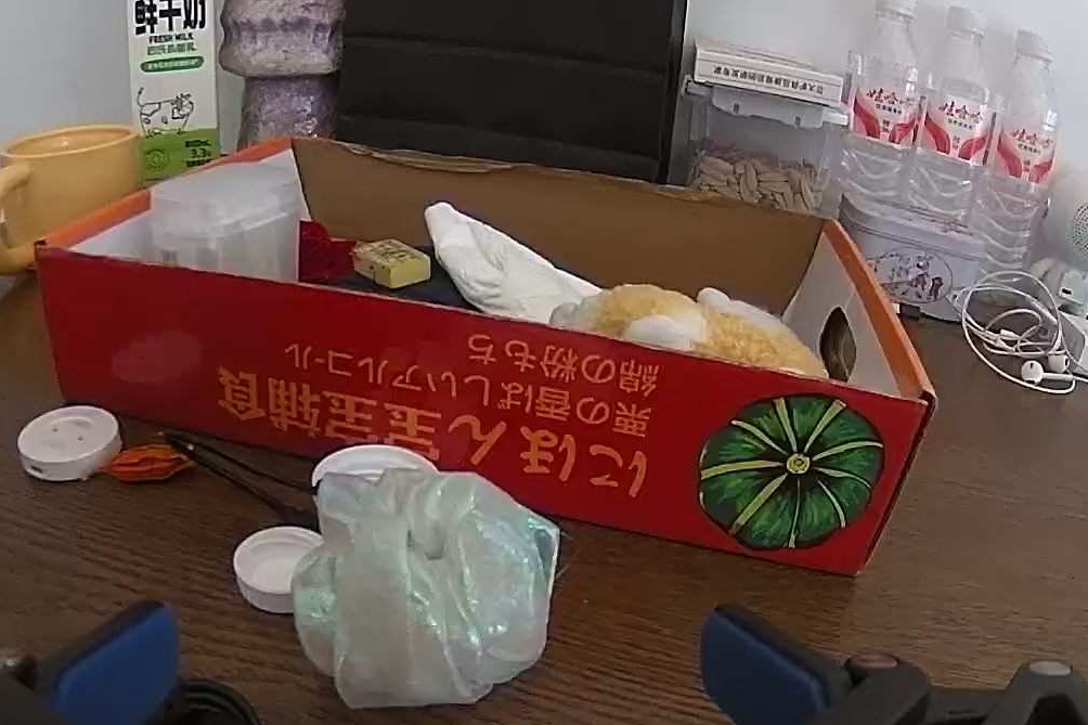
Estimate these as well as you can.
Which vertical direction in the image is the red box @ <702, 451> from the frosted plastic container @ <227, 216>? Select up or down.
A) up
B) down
B
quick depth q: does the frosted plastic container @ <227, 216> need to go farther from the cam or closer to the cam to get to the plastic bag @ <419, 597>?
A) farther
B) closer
B
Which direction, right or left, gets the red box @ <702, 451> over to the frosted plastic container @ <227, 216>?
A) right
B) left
B
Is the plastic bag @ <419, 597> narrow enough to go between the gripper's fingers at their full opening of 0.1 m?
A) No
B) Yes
B
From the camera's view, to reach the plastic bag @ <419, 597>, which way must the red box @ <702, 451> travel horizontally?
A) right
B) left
B
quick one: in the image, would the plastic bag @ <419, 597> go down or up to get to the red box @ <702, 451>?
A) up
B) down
A
